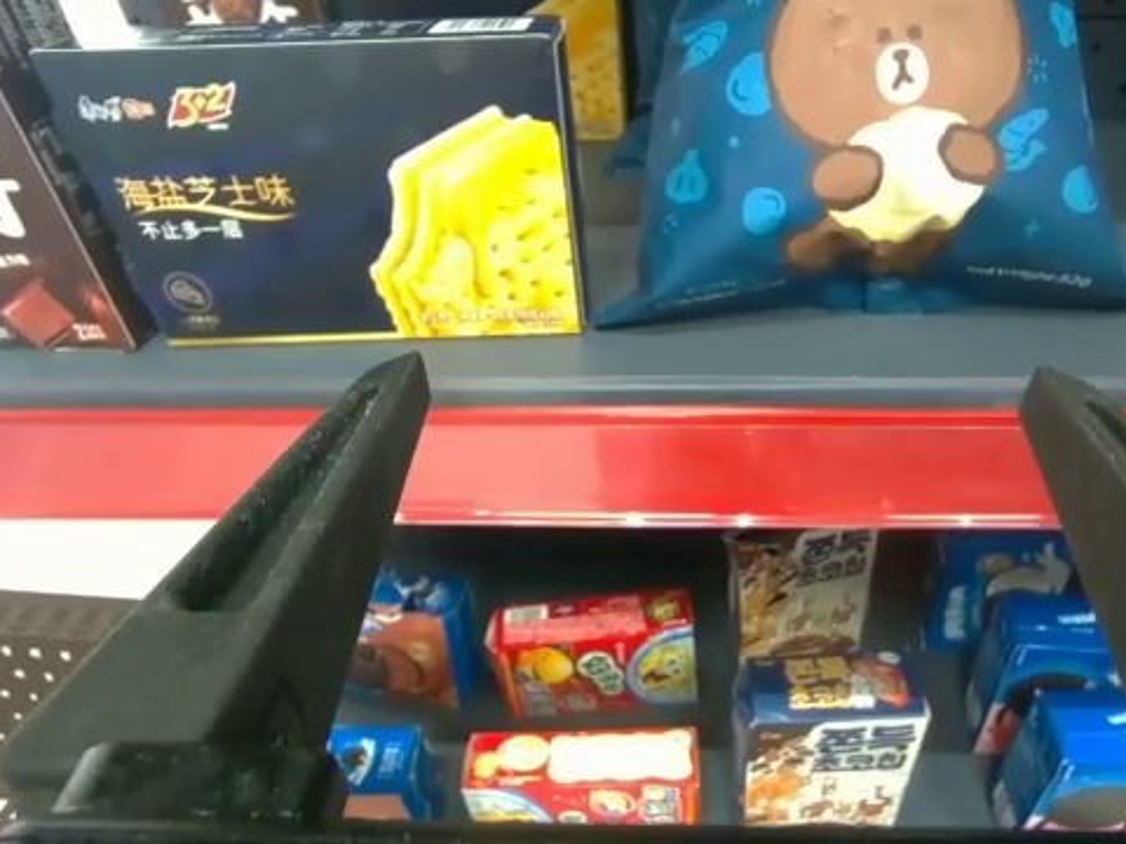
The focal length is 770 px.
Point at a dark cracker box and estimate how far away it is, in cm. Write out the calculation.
Position in the image: (313, 191)
Edge pixels: (96, 189), (570, 174)
Size in pixels = sqrt((570 - 96)^2 + (189 - 174)^2) = 474 px
Real size ≈ 17.0 cm
Distance from the camera = focal length * real size / size in pixels = 770 * 17.0 / 474 = 27.6 cm
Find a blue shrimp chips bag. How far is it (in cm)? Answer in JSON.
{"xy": [887, 153], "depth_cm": 25.8}
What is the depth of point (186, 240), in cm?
28.2
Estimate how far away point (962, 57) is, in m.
0.250
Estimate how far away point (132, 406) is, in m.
0.288
